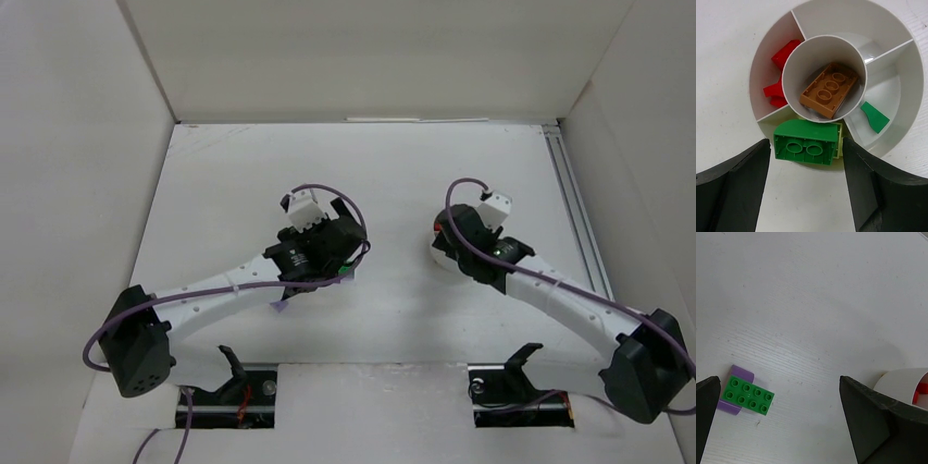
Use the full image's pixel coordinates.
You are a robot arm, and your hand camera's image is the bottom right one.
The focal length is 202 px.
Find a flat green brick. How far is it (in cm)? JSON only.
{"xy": [747, 396], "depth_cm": 25.5}
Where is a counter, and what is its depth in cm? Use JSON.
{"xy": [774, 294], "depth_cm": 31.2}
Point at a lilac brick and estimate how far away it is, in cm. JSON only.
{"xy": [741, 372], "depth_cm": 27.0}
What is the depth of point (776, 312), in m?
0.311
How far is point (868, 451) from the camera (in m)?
0.099
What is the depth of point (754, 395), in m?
0.257
